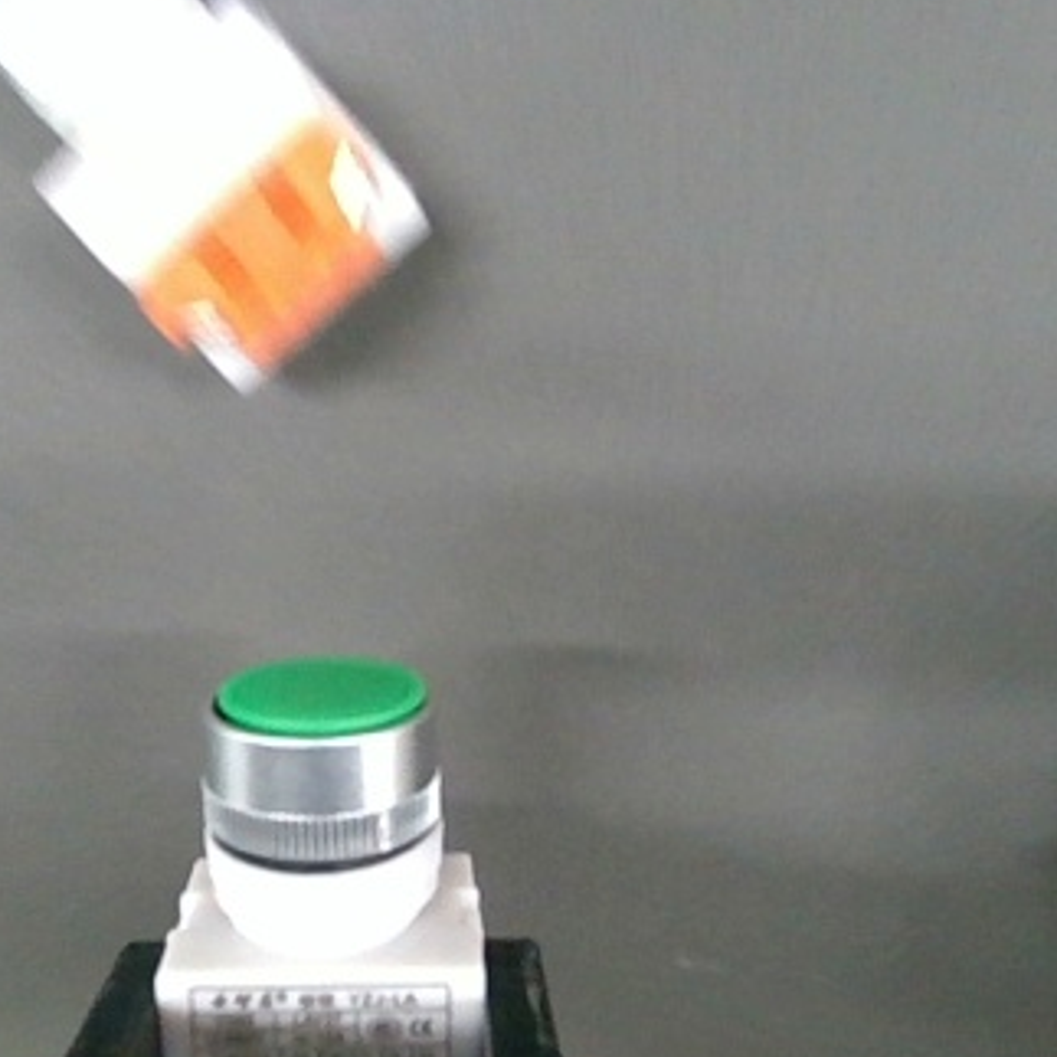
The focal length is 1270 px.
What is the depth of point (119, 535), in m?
0.21
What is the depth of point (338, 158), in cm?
16.5
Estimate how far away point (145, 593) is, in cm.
21.0
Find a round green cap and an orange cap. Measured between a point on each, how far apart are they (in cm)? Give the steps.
Round green cap: at (322, 698), depth ≈ 14.6 cm
Orange cap: at (273, 247), depth ≈ 16.8 cm
Offset across the image ≈ 5.9 cm
Depth offset = 16.8 - 14.6 = 2.2 cm
Distance = √(offset across the image² + depth offset²) = √(5.9² + 2.2²) = 6.3 cm
